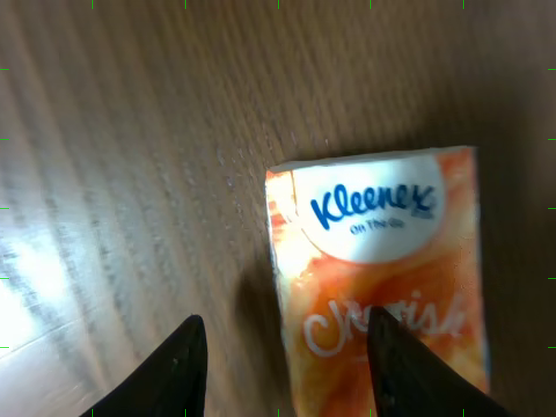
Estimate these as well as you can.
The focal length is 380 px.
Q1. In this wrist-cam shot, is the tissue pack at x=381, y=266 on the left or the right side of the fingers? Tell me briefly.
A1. Right, judging by the image.

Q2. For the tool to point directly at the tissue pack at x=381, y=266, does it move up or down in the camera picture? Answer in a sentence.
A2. It's up.

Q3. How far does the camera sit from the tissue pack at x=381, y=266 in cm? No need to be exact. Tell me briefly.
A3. Estimated at 9cm.

